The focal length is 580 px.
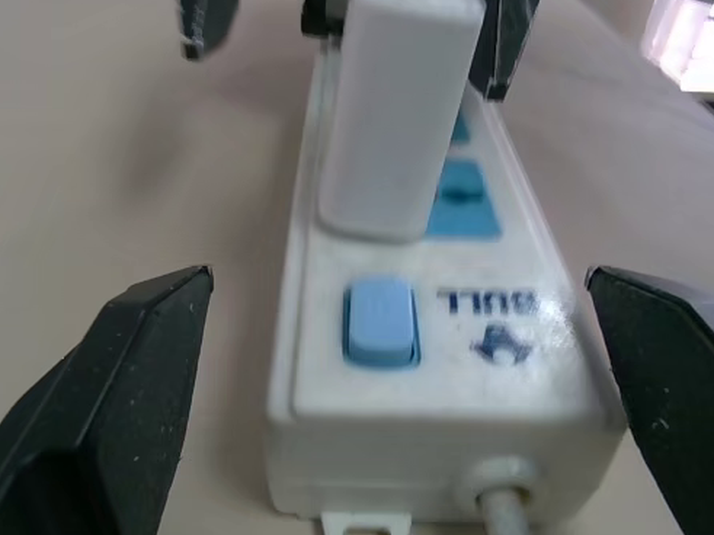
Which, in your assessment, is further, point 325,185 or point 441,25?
point 325,185

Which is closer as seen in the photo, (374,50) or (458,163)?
(374,50)

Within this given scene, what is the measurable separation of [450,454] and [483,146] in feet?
0.29

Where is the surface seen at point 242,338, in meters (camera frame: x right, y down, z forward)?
(-0.029, 0.018, 0.147)

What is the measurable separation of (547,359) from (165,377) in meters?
0.06

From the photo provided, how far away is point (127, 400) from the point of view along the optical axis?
0.219 ft

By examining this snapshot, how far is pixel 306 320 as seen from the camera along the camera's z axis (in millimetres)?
110

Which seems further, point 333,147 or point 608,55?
point 608,55

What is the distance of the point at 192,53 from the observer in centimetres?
14.6

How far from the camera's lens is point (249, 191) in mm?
194

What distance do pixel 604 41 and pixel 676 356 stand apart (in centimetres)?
30.2

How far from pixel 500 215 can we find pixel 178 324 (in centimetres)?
8.2

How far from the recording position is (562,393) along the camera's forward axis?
98mm

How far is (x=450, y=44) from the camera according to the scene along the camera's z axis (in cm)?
9.6

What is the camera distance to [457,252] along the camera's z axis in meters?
0.12

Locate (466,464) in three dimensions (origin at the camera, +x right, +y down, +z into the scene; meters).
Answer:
(0.019, 0.035, 0.103)

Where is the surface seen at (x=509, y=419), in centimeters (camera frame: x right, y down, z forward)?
(2.5, 2.5, 9.7)

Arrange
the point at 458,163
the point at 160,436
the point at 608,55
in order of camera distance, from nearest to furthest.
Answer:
1. the point at 160,436
2. the point at 458,163
3. the point at 608,55

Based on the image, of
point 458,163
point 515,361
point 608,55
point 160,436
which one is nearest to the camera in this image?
point 160,436

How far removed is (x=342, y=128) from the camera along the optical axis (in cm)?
11.0

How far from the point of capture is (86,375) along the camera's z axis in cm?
6.5

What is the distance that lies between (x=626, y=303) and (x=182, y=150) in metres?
0.17
